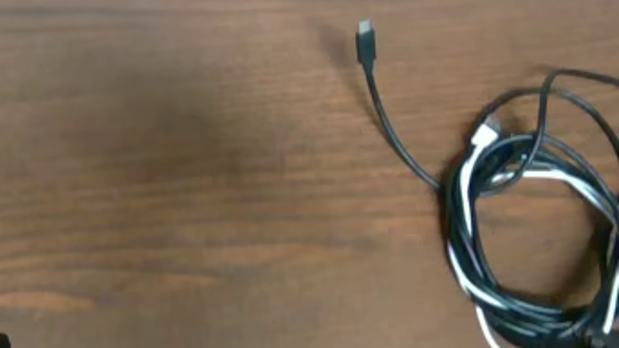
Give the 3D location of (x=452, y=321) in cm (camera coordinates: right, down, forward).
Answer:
(8.6, 9.0, 36.4)

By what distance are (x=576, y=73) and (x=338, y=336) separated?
0.893 feet

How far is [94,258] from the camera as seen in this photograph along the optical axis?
0.346 meters

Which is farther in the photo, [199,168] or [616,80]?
[616,80]

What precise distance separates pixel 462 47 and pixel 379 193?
0.464 ft

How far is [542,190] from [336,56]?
0.170m

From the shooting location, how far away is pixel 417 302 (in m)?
0.366

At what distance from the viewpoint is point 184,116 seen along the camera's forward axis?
392mm

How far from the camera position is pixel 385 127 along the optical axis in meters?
0.385

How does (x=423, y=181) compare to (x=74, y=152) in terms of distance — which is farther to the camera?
(x=423, y=181)

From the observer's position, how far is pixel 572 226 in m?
0.402

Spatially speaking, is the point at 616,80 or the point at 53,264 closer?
the point at 53,264

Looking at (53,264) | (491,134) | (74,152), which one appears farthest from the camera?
(491,134)

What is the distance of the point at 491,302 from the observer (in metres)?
0.354

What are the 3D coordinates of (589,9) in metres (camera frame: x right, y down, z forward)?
(0.226, -0.133, 0.482)

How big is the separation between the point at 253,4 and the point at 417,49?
0.419ft

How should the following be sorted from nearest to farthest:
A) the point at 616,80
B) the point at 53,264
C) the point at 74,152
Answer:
1. the point at 53,264
2. the point at 74,152
3. the point at 616,80

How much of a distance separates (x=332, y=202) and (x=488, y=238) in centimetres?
10.4

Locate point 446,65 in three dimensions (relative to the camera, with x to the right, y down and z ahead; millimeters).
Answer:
(101, -81, 440)

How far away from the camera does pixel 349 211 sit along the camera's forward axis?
0.382 m

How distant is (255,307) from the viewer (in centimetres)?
35.0

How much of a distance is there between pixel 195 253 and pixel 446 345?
0.526 ft

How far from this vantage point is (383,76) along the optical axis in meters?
0.427
